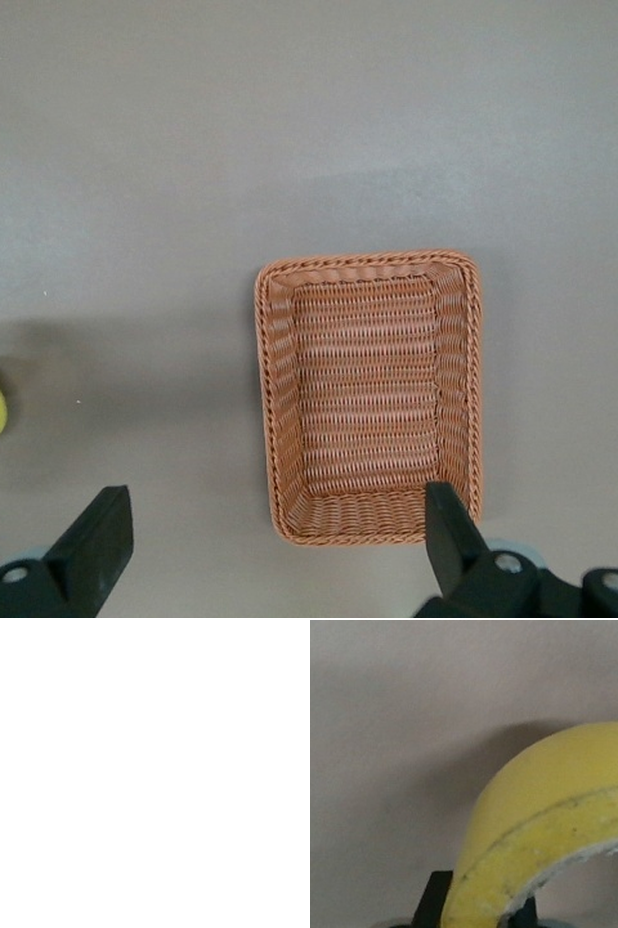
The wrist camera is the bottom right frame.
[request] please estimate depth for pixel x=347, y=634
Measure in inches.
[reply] Depth: 7.2 in.
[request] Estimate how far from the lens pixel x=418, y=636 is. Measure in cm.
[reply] The depth is 18.4 cm.
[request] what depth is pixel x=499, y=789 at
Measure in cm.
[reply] 14.9 cm, roughly.
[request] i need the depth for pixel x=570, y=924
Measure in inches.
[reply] 8.7 in.
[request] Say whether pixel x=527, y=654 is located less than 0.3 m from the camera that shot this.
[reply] Yes
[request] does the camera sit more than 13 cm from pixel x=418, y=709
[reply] Yes
